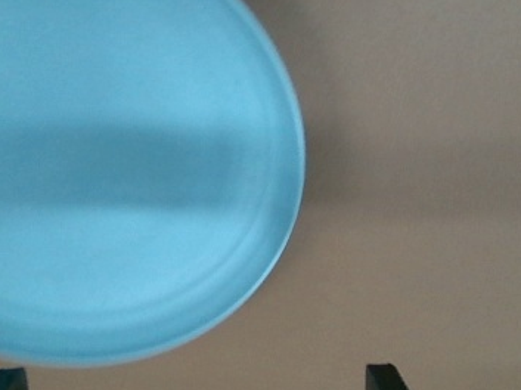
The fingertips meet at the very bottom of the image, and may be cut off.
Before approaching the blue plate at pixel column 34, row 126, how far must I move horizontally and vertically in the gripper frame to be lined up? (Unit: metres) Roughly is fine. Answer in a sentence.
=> The in-plane displacement from the gripper axis to the blue plate at pixel column 34, row 126 amounts to 0.07 metres to the left and 0.07 metres up.
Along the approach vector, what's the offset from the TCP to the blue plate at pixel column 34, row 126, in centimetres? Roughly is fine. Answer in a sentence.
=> Counting only the direction the gripper points, the blue plate at pixel column 34, row 126 is ahead of the jaw tips by 8 centimetres.
